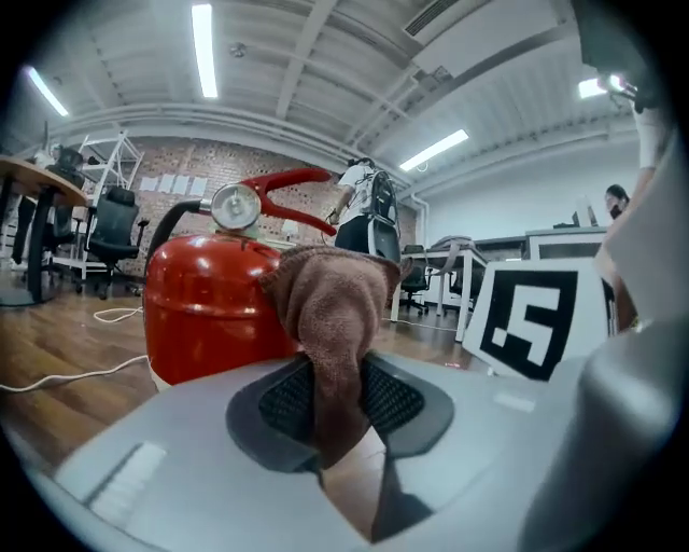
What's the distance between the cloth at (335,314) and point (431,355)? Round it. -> About 98 centimetres
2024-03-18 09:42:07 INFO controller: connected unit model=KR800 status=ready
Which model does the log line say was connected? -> KR800
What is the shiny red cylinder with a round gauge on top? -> It is a fire extinguisher.
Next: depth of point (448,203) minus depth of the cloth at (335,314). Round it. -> About 272 centimetres
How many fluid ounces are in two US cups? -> Two US cups hold 16 US fluid ounces.
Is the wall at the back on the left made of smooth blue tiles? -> No, that wall is made of brick.
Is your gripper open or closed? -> Closed on a brown cloth.
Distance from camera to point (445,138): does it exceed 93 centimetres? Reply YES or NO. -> YES
